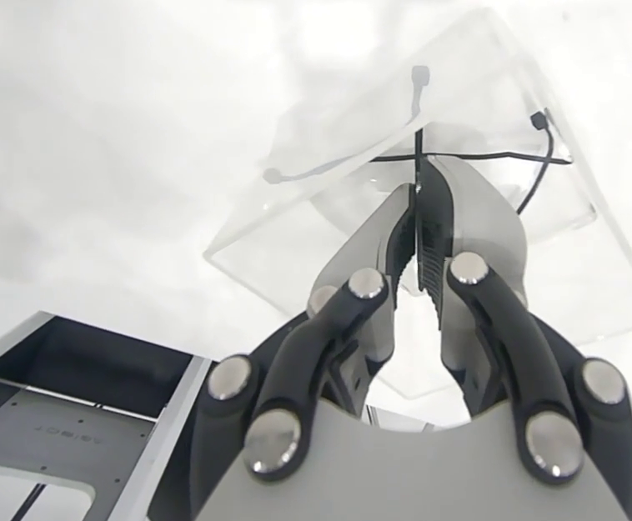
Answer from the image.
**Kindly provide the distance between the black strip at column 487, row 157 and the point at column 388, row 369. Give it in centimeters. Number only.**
15.9

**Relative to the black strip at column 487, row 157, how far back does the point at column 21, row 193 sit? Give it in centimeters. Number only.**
6.3

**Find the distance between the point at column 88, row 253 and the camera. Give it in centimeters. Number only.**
19.9

